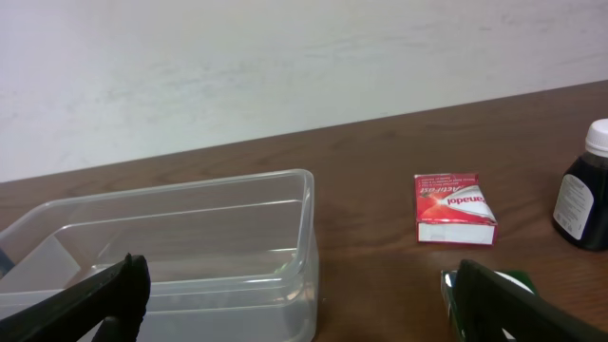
Query: Would rotating the camera to the left push the red-and-white box at (454, 217) further from the centre of view?
Result: yes
Query: If the gripper is at the image centre, which way, left or right, must it move in the image to get away from the red-and-white box at (454, 217)?
Result: left
